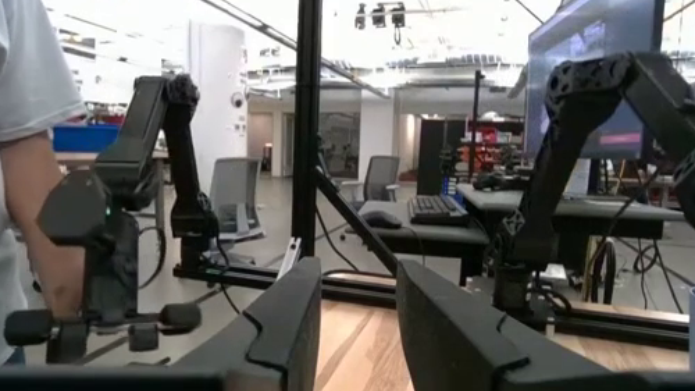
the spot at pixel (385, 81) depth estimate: 511 centimetres
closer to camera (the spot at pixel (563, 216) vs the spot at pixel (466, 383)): the spot at pixel (466, 383)
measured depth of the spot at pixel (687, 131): 42 centimetres
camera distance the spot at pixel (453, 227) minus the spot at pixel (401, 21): -373 centimetres
